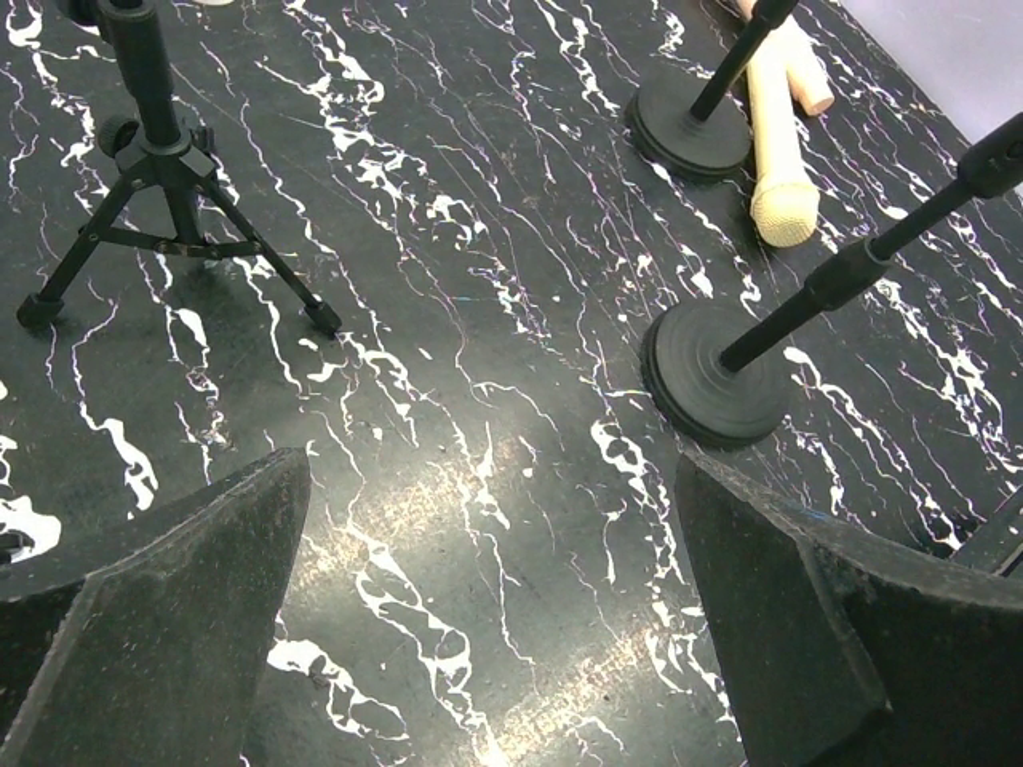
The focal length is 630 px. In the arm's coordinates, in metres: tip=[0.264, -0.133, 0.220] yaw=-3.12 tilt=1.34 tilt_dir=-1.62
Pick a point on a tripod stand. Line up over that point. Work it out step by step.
Tripod stand: at (165, 155)
Where the gripper would land: (391, 589)
Gap right in the image ≈ -0.128 m
Gap up in the image ≈ 0.170 m
Image right, in the arm's axes = (cos(yaw), sin(yaw)) = (cos(-3.12), sin(-3.12)) = (-1.000, -0.022)
Image up, in the arm's axes = (-sin(yaw), cos(yaw)) = (0.022, -1.000)
Move = gap right × image right + gap up × image up = -0.128 × (-1.000, -0.022) + 0.170 × (0.022, -1.000) = (0.132, -0.167) m
Goal = tip + move = (0.264, -0.133) + (0.132, -0.167) = (0.396, -0.300) m
Distance to move = √(0.132² + (-0.167)²) = 0.213 m
Lined up to begin with (within 0.02 m)? 0.213 ≥ 0.02, so no
